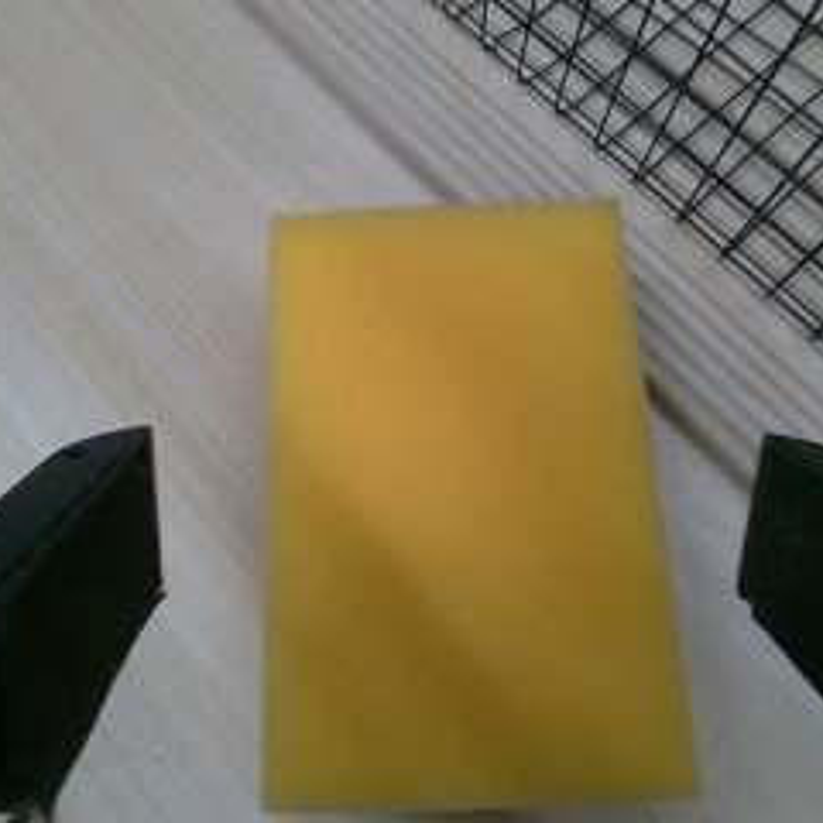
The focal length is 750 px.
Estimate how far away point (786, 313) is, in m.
0.166
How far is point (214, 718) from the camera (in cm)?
14.9
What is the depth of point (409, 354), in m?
0.135
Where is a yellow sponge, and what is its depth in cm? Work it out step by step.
Pixel: (478, 516)
Opposite edges: (269, 514), (656, 501)
Size in pixels = sqrt((656 - 269)^2 + (514 - 501)^2) = 387 px
Real size: about 6.6 cm
Depth = focal length * real size / size in pixels = 750 * 6.6 / 387 = 12.8 cm
